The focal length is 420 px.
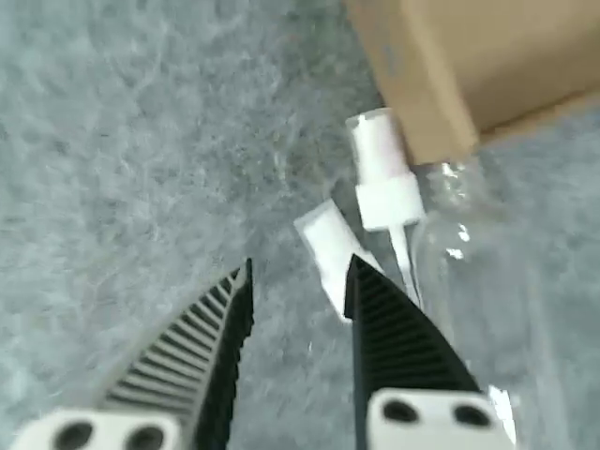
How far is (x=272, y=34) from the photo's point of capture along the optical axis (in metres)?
0.171

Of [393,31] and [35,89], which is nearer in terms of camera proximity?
[393,31]

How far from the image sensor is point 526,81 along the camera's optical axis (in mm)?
171

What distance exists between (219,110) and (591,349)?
178mm

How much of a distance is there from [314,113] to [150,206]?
75 mm

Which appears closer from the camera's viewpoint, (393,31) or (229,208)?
(393,31)

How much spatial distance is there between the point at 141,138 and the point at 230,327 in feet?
0.323

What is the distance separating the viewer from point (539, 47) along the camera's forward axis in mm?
172

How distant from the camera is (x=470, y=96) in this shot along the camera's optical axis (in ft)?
0.561

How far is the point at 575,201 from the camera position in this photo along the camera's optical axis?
6.74 inches

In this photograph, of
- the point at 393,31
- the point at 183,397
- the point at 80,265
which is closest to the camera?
the point at 183,397

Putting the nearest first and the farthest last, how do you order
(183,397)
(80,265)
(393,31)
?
(183,397)
(393,31)
(80,265)

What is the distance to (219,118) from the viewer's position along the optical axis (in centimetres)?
17.0

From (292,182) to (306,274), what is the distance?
37mm

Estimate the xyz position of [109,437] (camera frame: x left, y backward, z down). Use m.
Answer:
(0.031, -0.069, 0.034)

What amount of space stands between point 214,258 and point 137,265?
0.030 meters

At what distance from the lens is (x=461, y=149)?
0.390ft

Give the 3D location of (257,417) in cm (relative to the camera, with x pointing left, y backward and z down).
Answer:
(1.6, -16.9, 7.6)

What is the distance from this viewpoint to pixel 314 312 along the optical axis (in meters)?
0.170

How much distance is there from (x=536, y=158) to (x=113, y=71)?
173 millimetres

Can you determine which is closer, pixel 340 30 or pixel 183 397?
pixel 183 397

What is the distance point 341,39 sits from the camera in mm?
171

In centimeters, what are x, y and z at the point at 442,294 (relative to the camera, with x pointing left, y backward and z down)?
(-5.7, -16.9, 2.7)
